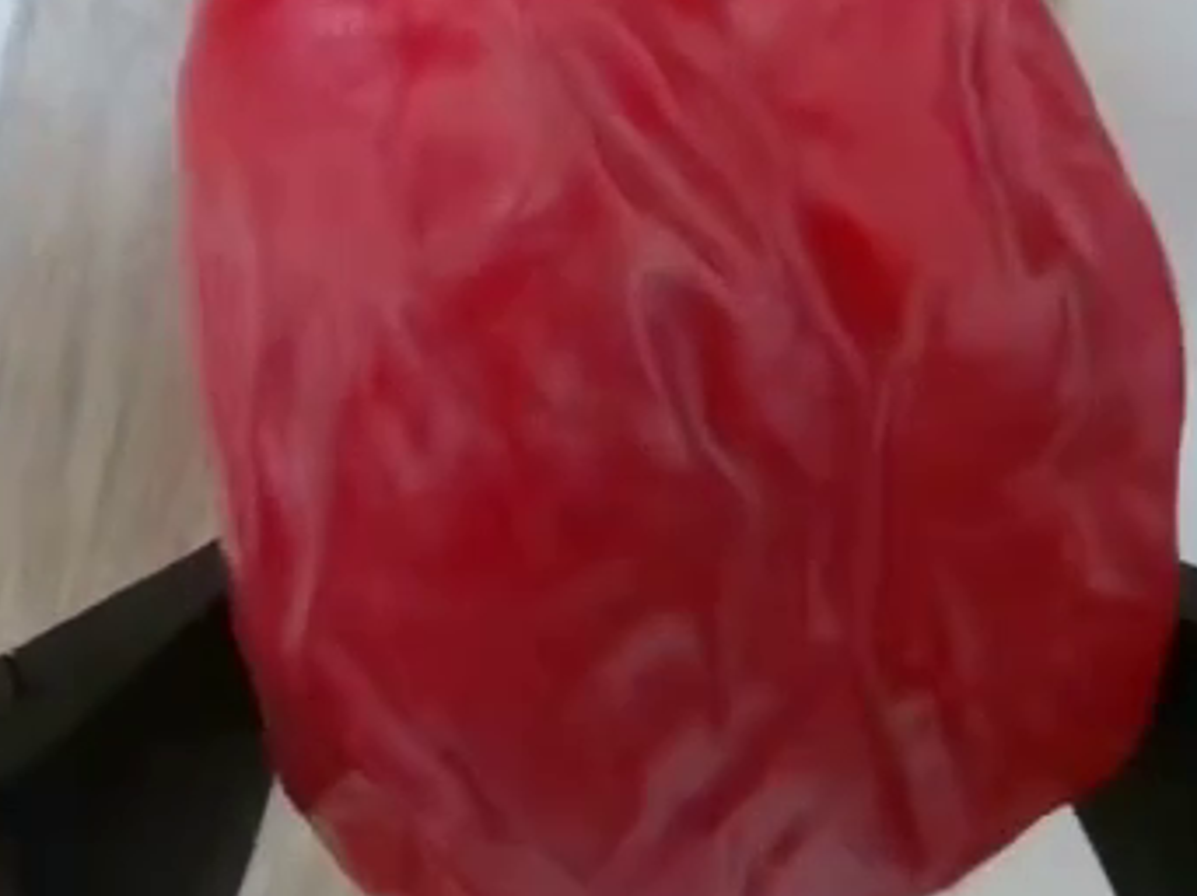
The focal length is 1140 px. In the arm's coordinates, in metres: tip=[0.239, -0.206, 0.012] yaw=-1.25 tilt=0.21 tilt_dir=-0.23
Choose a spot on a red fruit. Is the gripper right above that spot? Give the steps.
Red fruit: pixel (677, 355)
Where the gripper would land: (651, 563)
Error right in the image ~ -0.006 m, ignoring height (the point only appears right of the landing spot because of the viewpoint)
Error up in the image ~ 0.026 m
Image right, in the arm's axes = (cos(yaw), sin(yaw)) = (cos(-1.25), sin(-1.25)) = (0.315, -0.949)
Image up, in the arm's axes = (-sin(yaw), cos(yaw)) = (0.949, 0.315)
Move = error right * image right + error up * image up = -0.006 * (0.315, -0.949) + 0.026 * (0.949, 0.315) = (0.023, 0.014) m
Goal = tip + move = (0.239, -0.206) + (0.023, 0.014) = (0.262, -0.192) m
Distance to move = sqrt(0.023**2 + 0.014**2) = 0.027 m
Lined up (within 0.02 m)? 0.027 >= 0.02, so no
